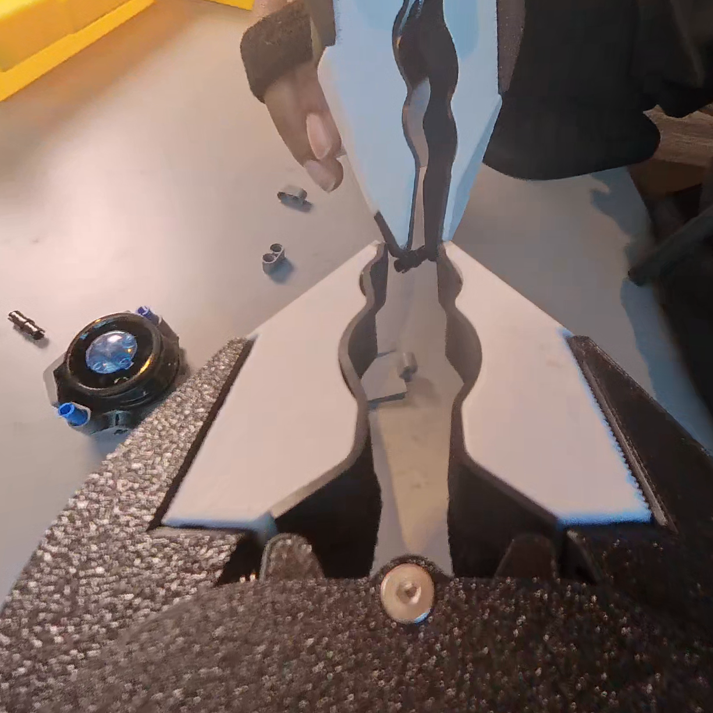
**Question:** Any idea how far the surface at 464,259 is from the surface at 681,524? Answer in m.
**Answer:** about 0.076 m

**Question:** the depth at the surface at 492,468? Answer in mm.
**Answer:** about 71 mm

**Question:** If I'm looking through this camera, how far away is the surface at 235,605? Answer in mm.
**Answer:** about 57 mm

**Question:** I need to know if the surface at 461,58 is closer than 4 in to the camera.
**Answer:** no

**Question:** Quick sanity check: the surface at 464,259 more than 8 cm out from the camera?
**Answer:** yes

